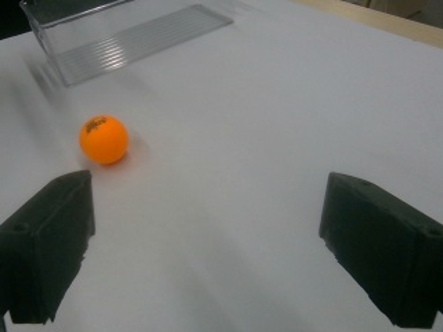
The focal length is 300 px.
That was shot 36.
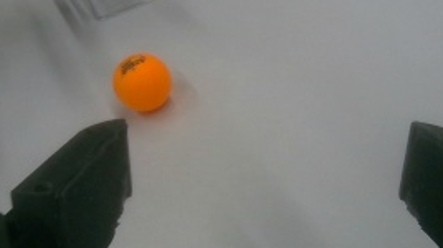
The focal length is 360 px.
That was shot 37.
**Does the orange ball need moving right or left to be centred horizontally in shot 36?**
Right

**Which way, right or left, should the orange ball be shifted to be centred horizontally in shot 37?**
Right

